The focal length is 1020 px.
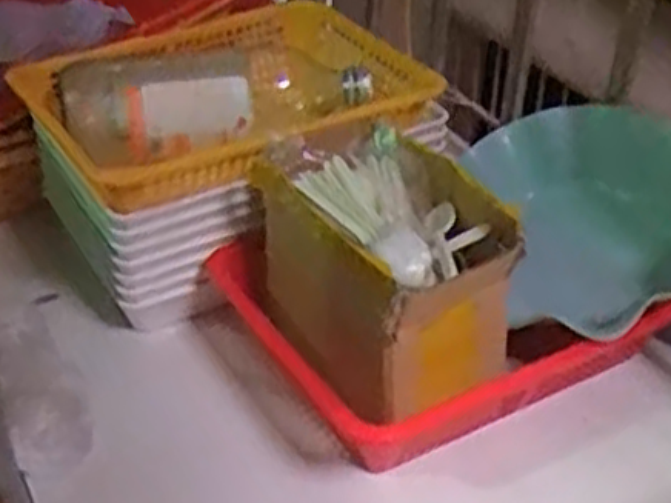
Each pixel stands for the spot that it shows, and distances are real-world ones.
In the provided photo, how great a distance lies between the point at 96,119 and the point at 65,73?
0.044 meters

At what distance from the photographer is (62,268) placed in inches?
39.92

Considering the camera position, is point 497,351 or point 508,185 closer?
point 497,351

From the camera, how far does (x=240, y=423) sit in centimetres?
72.7

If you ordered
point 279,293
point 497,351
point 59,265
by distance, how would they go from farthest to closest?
point 59,265, point 279,293, point 497,351

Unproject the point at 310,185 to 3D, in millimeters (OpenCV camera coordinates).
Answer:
(-17, -44, 685)

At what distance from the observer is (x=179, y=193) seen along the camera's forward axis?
72.4 centimetres

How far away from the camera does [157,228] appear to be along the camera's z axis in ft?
2.417

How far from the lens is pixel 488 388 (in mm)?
665

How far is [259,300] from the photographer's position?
0.769 m

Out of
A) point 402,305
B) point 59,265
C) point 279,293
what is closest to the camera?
point 402,305

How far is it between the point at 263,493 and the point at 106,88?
34.1 centimetres

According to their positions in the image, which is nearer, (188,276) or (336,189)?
(336,189)

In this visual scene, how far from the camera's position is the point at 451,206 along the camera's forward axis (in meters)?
0.699

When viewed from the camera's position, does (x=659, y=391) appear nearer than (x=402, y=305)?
No

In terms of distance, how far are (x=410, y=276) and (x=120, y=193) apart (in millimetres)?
221

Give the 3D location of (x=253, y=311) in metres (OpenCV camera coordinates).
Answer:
(-0.063, 0.046, 0.777)

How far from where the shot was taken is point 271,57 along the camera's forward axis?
93.0 centimetres

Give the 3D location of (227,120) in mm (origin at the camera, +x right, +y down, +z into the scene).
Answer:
(-86, -104, 807)

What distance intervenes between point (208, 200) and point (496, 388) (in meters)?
0.243

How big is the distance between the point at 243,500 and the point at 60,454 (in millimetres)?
128

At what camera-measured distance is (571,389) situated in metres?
0.737

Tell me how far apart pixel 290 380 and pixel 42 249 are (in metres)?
0.355
